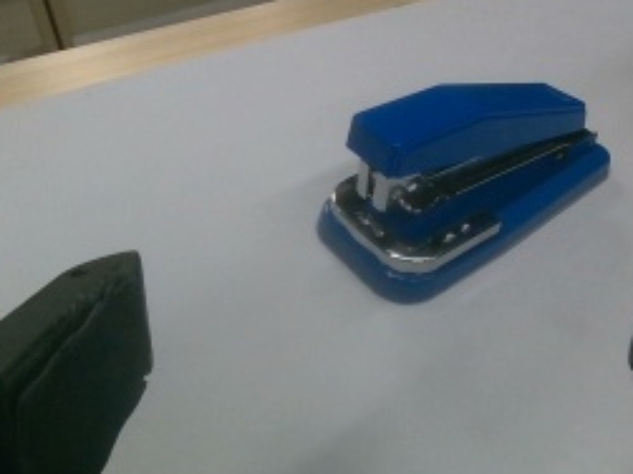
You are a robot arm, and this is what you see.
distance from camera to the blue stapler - 19.6 cm
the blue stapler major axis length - 11.4 cm
